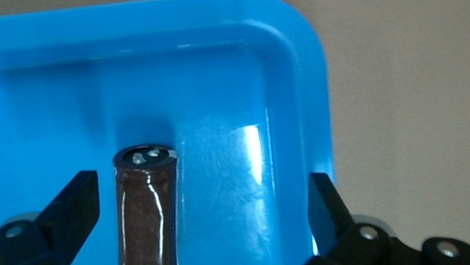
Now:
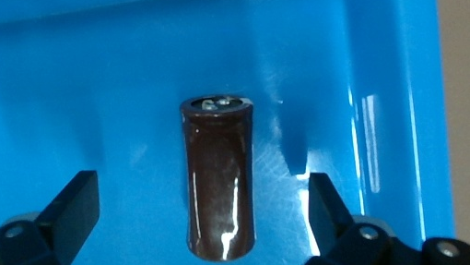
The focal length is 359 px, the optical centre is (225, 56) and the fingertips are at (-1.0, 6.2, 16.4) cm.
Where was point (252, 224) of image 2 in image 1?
[174, 260]
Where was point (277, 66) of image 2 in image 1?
[207, 117]
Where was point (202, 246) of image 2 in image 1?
out of view
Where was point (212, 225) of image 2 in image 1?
[137, 263]
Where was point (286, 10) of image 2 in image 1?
[215, 71]
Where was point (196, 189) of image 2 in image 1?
[124, 231]
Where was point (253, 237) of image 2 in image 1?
out of view
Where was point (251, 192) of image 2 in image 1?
[173, 233]
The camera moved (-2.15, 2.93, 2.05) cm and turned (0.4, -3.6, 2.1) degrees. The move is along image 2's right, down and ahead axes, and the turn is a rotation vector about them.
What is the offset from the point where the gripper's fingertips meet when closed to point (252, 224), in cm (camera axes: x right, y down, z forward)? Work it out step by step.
In image 1: (174, 260)
Lens distortion: small
With the camera's turn undone = (174, 260) rotated by (-0.4, 3.6, -2.1) degrees = (204, 263)
Parallax in x = 204 - 252 = -48 px
Pixels from centre = 204 - 225 = -21 px
Depth = (focal length * move right - pixels from centre * move ahead) / parallax = (359 * (-2.15) - (-21) * 2.05) / (-48) = (-771.85 - (-43.05)) / (-48) = -728.8 / (-48) = 15.2 cm
Right of the camera = (x - centre x) * depth / focal length = (252 - 225) * 15.2 / 359 = 1.1 cm
Down from the camera = (y - centre y) * depth / focal length = (224 - 56) * 15.2 / 359 = 7.1 cm
Offset = (right, down, depth) - fingertips = (1.1, 7.1, 15.2) - (-1.0, 6.2, 16.4) = (2.1, 0.9, -1.2) cm
Is that point where the fingertips would close? maybe
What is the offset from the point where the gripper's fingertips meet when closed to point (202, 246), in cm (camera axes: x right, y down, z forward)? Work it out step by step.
In image 1: out of view, so can't triangulate
Estimated depth ≈ 14.7 cm
Right of the camera = (x - centre x) * depth / focal length = (202 - 225) * 14.7 / 359 = -0.9 cm
Down from the camera = (y - centre y) * depth / focal length = (246 - 56) * 14.7 / 359 = 7.8 cm
Offset = (right, down, depth) - fingertips = (-0.9, 7.8, 14.7) - (-1.0, 6.2, 16.4) = (0.1, 1.6, -1.7) cm
Is that point where the fingertips would close? maybe
